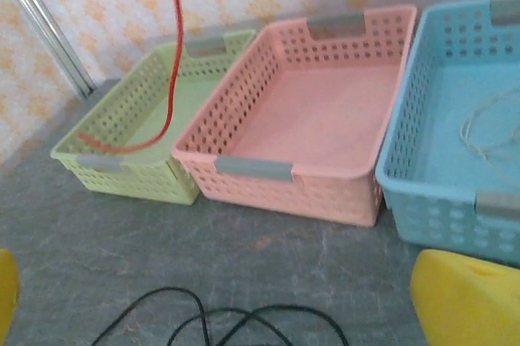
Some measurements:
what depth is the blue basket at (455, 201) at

approx. 25.8 centimeters

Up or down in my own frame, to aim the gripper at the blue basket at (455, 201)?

down

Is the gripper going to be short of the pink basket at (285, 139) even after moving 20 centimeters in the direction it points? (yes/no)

yes

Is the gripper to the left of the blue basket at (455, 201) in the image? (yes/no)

yes

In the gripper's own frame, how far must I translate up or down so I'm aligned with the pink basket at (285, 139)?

16.6 centimeters down

